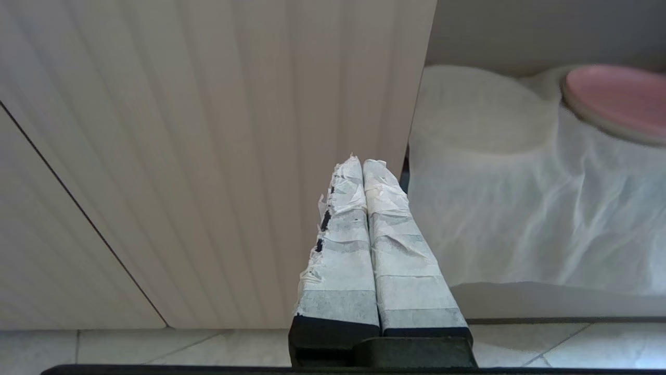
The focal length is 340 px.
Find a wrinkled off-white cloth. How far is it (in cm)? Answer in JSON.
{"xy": [537, 193], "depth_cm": 46.3}
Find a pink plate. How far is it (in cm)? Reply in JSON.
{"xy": [620, 92], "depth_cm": 56.2}
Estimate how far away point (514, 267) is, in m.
0.574
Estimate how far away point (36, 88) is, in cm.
32.1
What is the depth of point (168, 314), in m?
0.662
